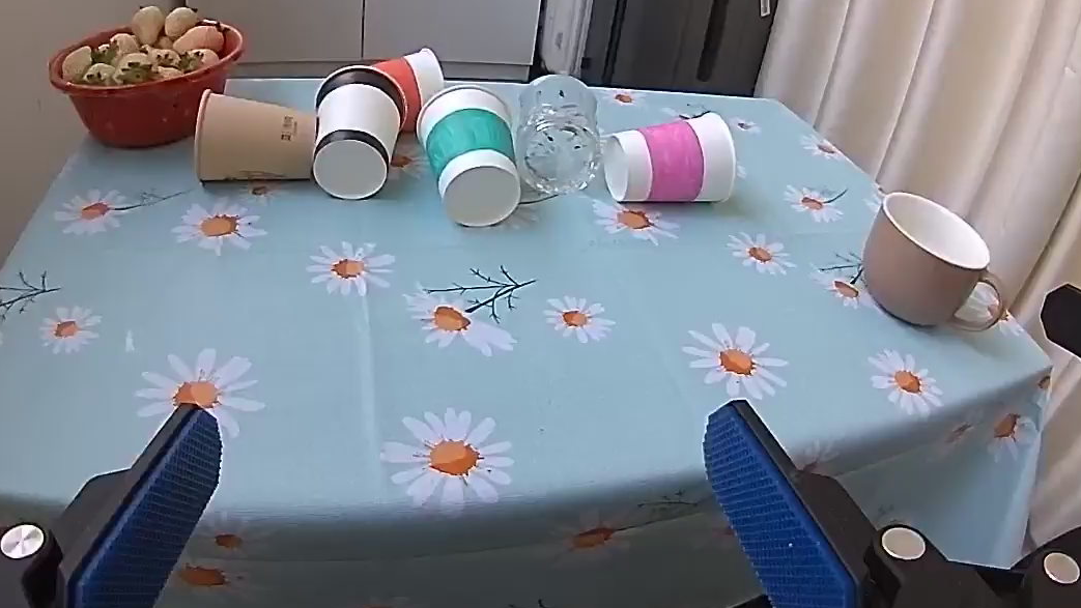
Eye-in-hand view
Question: Estimate the camera's range to the tan paper cup at column 242, row 139. Reply in plain English.
Answer: The estimated depth of the tan paper cup at column 242, row 139 from the camera is 0.442 metres.

Question: width check, the tan paper cup at column 242, row 139 vs 0.1 metres: is it wider
Reply YES or NO.
Answer: NO

Question: Tell me the distance between the camera and the beige mug at column 927, row 256. Reply in plain English.
Answer: Looking through the camera, the beige mug at column 927, row 256 is about 0.361 metres away.

